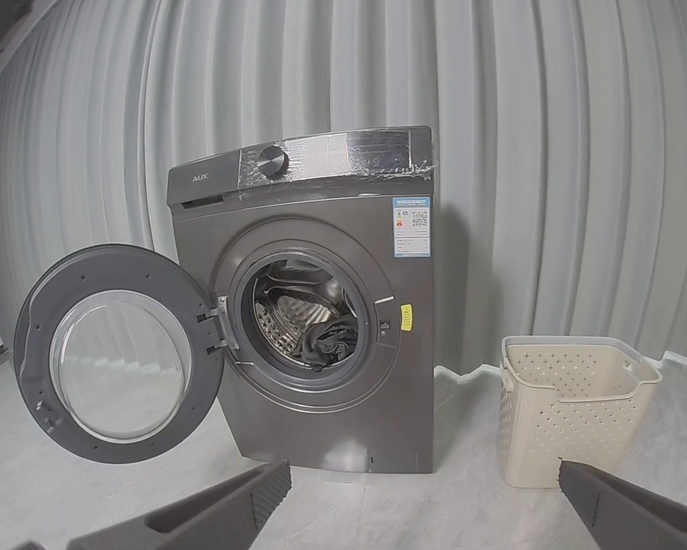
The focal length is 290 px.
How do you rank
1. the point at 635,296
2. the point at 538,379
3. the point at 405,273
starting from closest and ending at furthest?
1. the point at 405,273
2. the point at 538,379
3. the point at 635,296

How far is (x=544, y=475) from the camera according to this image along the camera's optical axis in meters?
0.481

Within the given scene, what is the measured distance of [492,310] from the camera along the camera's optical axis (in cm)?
105.6

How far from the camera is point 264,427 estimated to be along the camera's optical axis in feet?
2.397

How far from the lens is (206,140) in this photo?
45.74 inches

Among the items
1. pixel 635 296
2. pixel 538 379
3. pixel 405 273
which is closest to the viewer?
pixel 405 273

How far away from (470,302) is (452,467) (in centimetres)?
61.3

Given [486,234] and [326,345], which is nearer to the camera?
[326,345]

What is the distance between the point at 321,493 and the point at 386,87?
1.303 meters

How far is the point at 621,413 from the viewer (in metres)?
0.391

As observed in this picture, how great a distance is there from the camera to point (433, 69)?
90.8 cm

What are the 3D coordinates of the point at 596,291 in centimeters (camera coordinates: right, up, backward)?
(103.2, -3.3, -89.4)

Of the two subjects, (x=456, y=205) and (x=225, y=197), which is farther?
(x=456, y=205)

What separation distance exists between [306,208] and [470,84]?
2.629 ft

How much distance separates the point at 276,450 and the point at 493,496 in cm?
61.4

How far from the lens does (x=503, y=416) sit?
597 mm

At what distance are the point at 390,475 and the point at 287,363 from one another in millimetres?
424

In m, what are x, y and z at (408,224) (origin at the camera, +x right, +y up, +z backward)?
(0.115, 0.093, -0.518)

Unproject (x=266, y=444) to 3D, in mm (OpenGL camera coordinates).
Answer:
(-242, -470, -746)

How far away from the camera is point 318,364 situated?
0.707m

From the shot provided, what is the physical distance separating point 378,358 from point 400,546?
445 mm

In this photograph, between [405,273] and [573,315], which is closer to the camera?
[405,273]

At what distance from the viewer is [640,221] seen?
77.9cm
